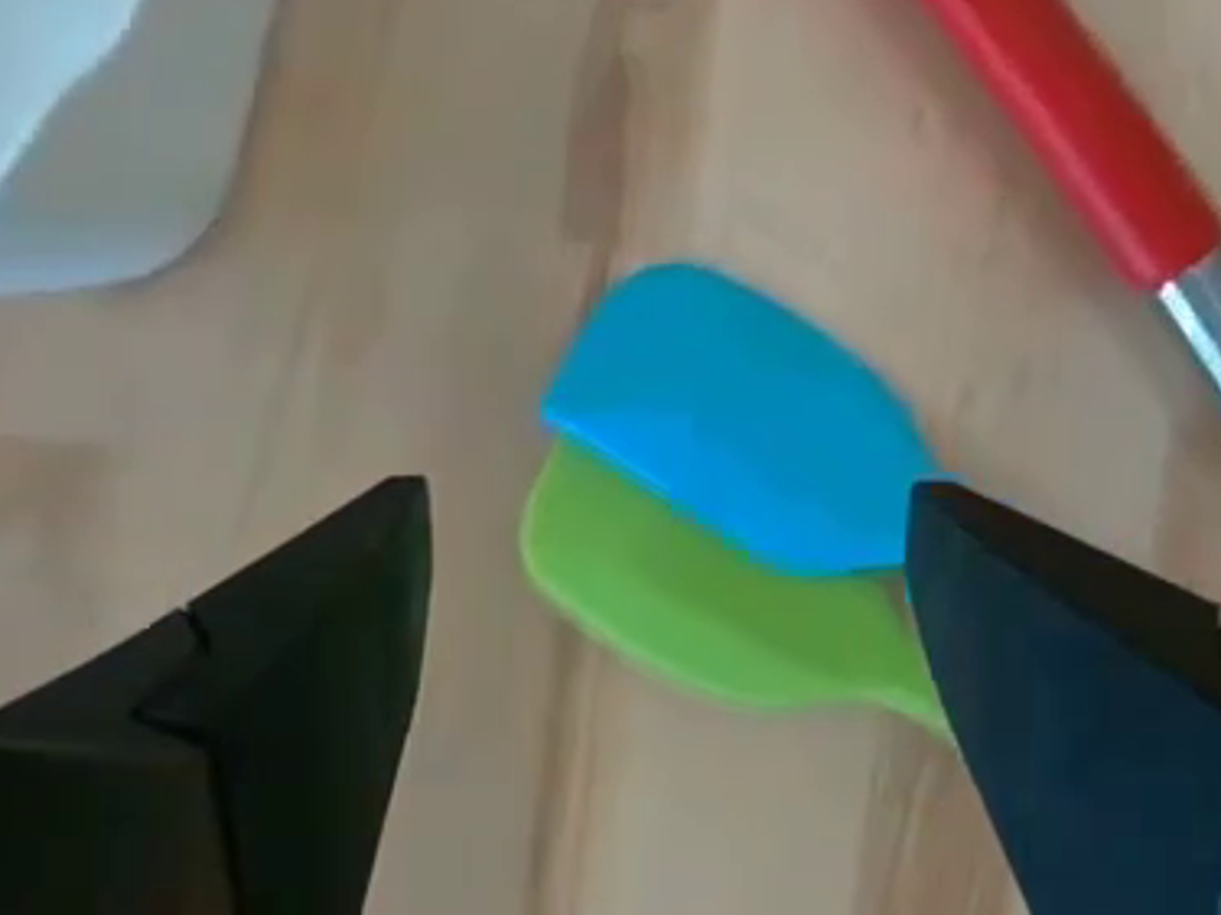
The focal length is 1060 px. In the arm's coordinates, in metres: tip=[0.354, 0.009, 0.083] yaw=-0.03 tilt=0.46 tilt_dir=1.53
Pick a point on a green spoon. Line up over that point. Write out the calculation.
Green spoon: at (698, 604)
Spot straight below the gripper: (637, 496)
Gap right in the picture: about 0.010 m
Gap up in the picture: about -0.018 m
Picture right, in the arm's axes = (cos(yaw), sin(yaw)) = (cos(-0.03), sin(-0.03)) = (1.000, -0.030)
Picture up, in the arm's axes = (-sin(yaw), cos(yaw)) = (0.030, 1.000)
Move = gap right * picture right + gap up * picture up = 0.010 * (1.000, -0.030) + (-0.018) * (0.030, 1.000) = (0.009, -0.018) m
Goal = tip + move = (0.354, 0.009) + (0.009, -0.018) = (0.363, -0.009) m
Distance to move = sqrt(0.009^2 + (-0.018)^2) = 0.02012 m
Lined up before moving (within 0.02 m)? 0.02012 >= 0.02, so no
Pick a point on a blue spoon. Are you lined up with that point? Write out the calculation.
Blue spoon: at (747, 415)
Spot straight below the gripper: (637, 496)
Gap right in the picture: about 0.019 m
Gap up in the picture: about 0.014 m
Picture right, in the arm's axes = (cos(yaw), sin(yaw)) = (cos(-0.03), sin(-0.03)) = (1.000, -0.030)
Picture up, in the arm's axes = (-sin(yaw), cos(yaw)) = (0.030, 1.000)
Move = gap right * picture right + gap up * picture up = 0.019 * (1.000, -0.030) + 0.014 * (0.030, 1.000) = (0.019, 0.013) m
Goal = tip + move = (0.354, 0.009) + (0.019, 0.013) = (0.373, 0.022) m
Distance to move = sqrt(0.019^2 + 0.013^2) = 0.023 m
Lined up (within 0.02 m)? 0.023 >= 0.02, so no
